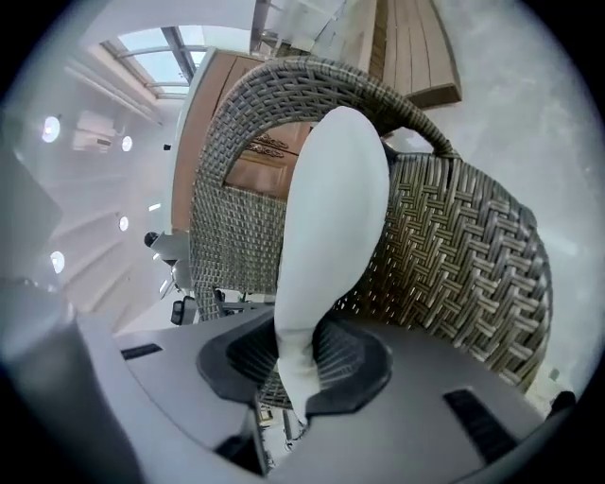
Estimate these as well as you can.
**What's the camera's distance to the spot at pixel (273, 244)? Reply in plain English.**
The camera is 14.2 in from the spot at pixel (273, 244).

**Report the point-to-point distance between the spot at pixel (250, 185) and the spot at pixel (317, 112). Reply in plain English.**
I get 12.1 in.

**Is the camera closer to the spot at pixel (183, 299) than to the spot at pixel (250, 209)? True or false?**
False.

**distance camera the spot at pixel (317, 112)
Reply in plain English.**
The depth is 5.4 in.

